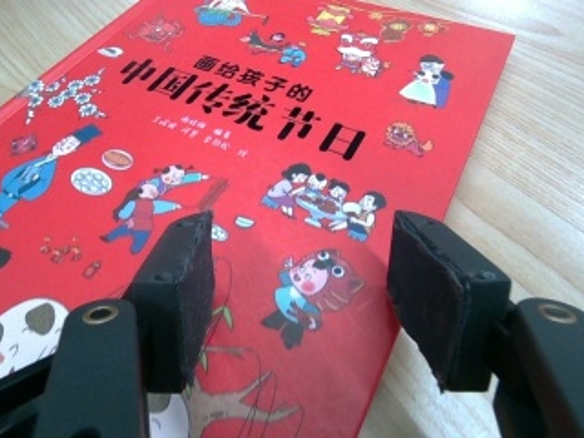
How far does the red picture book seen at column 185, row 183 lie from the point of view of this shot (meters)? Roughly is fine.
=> ~0.13m
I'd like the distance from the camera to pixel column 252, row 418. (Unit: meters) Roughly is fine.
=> ~0.09m
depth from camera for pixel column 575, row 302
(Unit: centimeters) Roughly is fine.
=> ~12cm
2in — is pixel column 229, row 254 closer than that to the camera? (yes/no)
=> no
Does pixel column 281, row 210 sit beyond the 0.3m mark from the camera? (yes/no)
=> no
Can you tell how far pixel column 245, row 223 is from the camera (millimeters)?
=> ~123mm
